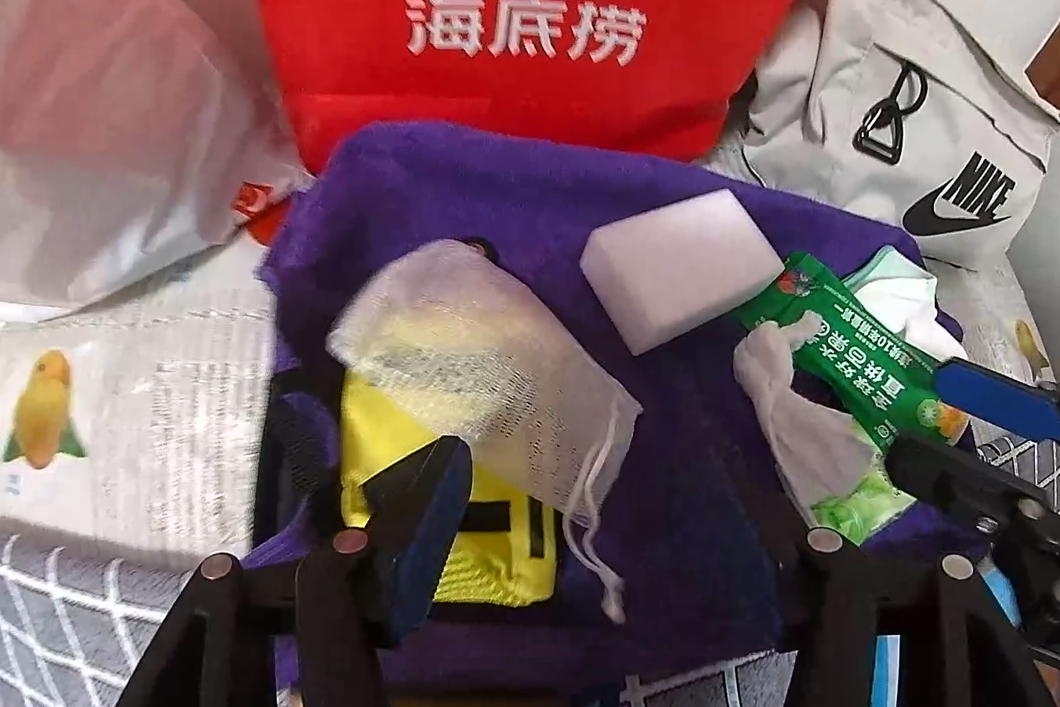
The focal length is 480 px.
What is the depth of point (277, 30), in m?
0.141
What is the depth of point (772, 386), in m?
0.193
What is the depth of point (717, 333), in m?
0.226
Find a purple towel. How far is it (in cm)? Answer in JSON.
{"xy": [400, 187], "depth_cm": 20.3}
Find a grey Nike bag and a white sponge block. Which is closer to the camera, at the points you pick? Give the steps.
Grey Nike bag: at (884, 113), depth ≈ 22.0 cm
White sponge block: at (671, 269), depth ≈ 19.6 cm
Depths: 19.6 < 22.0
Closer to the camera: white sponge block
